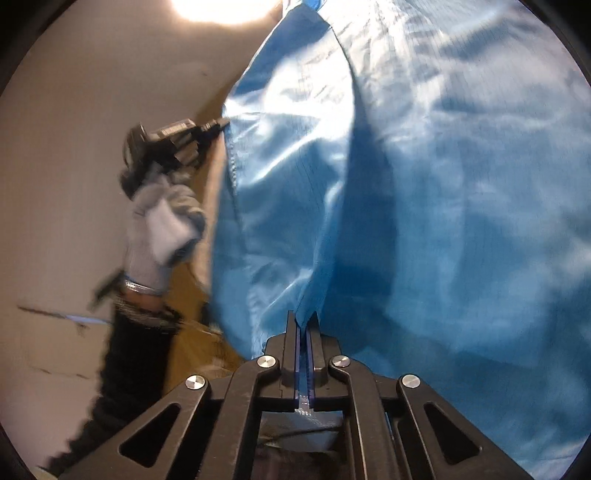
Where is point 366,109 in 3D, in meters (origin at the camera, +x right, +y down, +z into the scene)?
(0.049, -0.102, 0.137)

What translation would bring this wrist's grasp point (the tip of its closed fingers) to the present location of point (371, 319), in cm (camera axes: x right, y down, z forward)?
(4.5, 0.6, 0.6)

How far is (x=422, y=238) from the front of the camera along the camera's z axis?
11.6 centimetres

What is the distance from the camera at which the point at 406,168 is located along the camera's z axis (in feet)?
0.396

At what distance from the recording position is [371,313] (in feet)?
0.444

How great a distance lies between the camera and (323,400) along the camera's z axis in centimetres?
6.3

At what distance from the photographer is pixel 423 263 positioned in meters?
0.116

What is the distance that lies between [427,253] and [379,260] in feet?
0.099

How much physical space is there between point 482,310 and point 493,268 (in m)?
0.023

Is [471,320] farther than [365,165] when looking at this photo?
No

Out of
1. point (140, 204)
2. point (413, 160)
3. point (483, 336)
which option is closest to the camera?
point (483, 336)

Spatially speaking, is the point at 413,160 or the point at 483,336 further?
the point at 413,160

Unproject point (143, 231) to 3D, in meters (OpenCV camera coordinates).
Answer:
(-0.197, -0.025, 0.245)

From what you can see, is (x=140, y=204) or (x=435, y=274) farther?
(x=140, y=204)

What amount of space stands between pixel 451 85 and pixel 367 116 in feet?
0.232

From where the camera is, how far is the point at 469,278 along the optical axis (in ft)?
0.311

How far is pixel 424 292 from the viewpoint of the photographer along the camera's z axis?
11.4 cm

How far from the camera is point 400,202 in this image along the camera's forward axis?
0.414ft

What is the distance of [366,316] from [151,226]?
0.260m

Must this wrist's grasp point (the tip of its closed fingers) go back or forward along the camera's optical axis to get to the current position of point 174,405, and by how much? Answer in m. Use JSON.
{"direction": "back", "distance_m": 0.079}

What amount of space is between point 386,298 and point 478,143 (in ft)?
0.380

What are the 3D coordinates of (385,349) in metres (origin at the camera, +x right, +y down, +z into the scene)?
(0.055, 0.062, 0.128)

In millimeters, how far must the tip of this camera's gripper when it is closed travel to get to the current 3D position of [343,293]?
34

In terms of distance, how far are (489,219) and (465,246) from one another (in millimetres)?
25

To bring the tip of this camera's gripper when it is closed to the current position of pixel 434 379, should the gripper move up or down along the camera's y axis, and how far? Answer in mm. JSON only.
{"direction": "down", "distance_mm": 40}

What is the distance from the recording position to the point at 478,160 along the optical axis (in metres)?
0.097

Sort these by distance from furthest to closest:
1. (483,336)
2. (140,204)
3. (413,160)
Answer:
1. (140,204)
2. (413,160)
3. (483,336)
